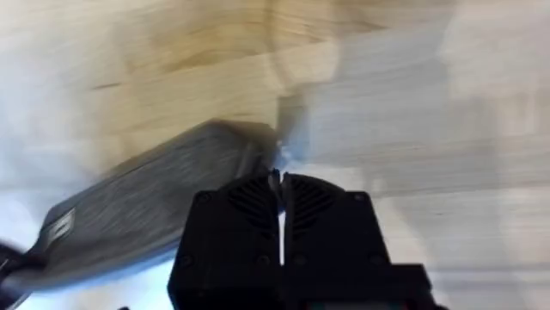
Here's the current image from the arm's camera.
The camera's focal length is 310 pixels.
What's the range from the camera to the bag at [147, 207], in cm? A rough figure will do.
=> Roughly 24 centimetres.
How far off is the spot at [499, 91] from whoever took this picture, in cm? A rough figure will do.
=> Roughly 22 centimetres.
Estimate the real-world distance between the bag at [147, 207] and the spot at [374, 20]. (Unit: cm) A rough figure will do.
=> Roughly 21 centimetres.
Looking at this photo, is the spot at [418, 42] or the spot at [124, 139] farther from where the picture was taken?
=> The spot at [124, 139].
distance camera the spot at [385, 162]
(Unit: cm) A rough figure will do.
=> Roughly 26 centimetres.
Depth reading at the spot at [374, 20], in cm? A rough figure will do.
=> Roughly 21 centimetres.
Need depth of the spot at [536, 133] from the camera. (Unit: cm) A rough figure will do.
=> Roughly 23 centimetres.
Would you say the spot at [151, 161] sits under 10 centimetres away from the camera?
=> No.
